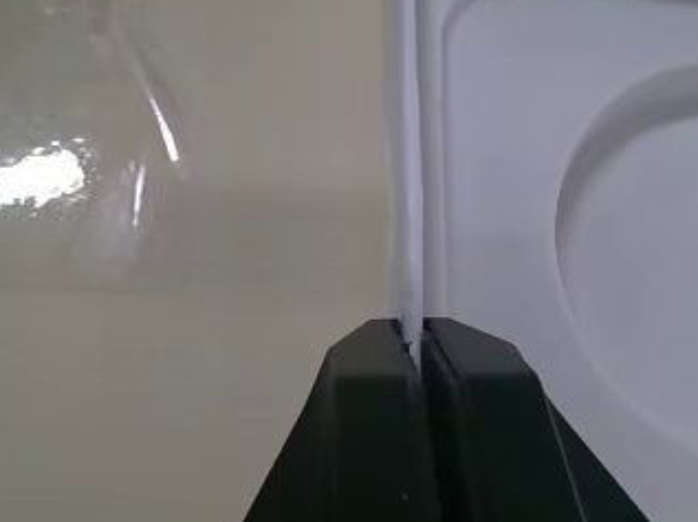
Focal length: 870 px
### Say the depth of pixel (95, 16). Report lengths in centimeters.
About 15.3 centimeters.

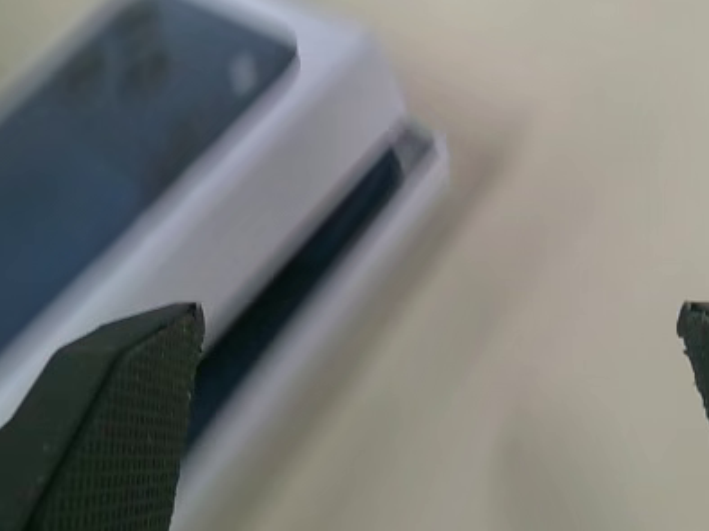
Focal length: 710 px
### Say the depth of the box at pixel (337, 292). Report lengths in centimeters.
About 17.8 centimeters.

